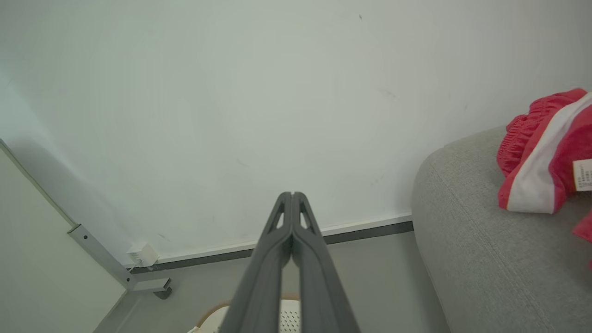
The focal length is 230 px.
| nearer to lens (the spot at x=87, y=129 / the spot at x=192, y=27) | The spot at x=192, y=27. |
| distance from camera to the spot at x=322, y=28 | 18 inches. |
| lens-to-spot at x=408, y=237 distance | 27 inches. |
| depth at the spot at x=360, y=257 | 27 inches. |
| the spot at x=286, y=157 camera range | 25 inches. |
